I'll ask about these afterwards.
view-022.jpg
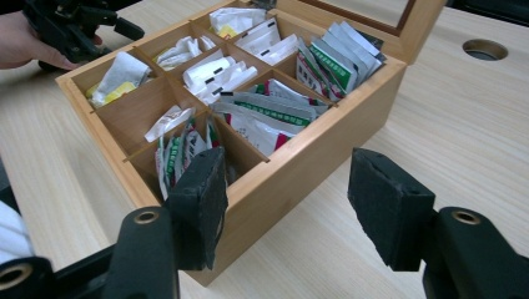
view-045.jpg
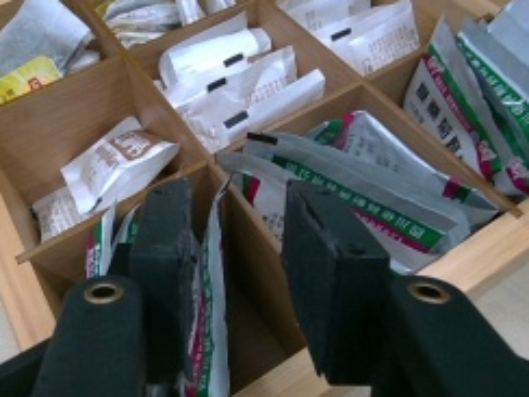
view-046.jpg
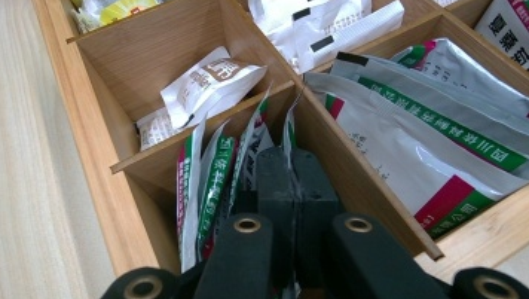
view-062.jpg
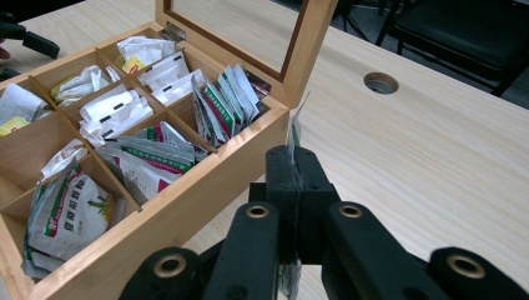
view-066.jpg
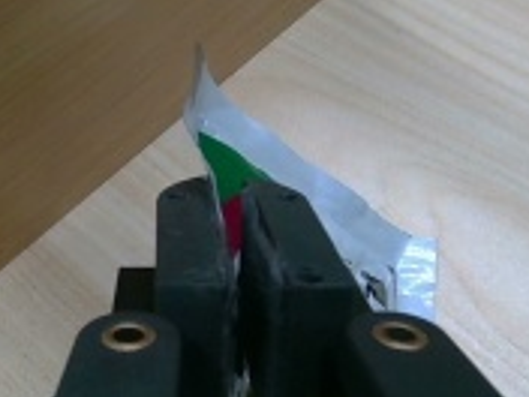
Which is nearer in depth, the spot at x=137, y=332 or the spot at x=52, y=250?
The spot at x=137, y=332.
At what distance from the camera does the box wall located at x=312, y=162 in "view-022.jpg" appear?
Around 0.205 m.
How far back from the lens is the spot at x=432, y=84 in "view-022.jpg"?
Around 0.315 m.
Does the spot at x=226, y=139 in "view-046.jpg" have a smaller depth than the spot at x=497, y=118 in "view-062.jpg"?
Yes.
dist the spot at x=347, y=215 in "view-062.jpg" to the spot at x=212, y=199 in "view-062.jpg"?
Around 0.185 m.
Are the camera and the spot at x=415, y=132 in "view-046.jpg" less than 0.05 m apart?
No.
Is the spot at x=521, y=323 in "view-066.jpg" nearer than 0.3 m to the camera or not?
Yes.
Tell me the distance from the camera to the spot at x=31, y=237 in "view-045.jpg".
Around 0.171 m.
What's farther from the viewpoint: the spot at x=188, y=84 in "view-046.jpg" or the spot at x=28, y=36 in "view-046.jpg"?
The spot at x=28, y=36 in "view-046.jpg".
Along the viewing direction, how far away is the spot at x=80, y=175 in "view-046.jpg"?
Around 0.187 m.
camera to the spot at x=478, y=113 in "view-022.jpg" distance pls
Around 0.281 m.
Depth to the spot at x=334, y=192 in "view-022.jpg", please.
Around 0.239 m.
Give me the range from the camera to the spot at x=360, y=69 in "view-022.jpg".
Around 0.200 m.
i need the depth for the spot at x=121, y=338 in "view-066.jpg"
Around 0.069 m.
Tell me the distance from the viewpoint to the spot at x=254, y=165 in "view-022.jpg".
Around 0.192 m.
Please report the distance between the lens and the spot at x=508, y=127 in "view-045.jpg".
Around 0.162 m.
